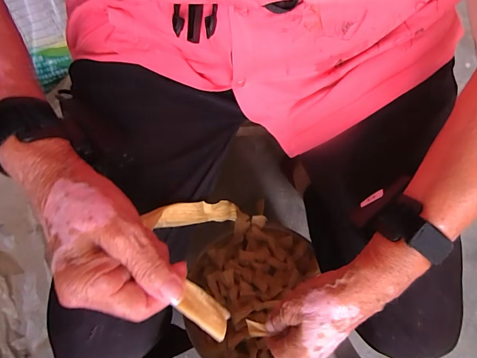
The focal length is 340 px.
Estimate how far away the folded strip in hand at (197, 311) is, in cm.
23.0
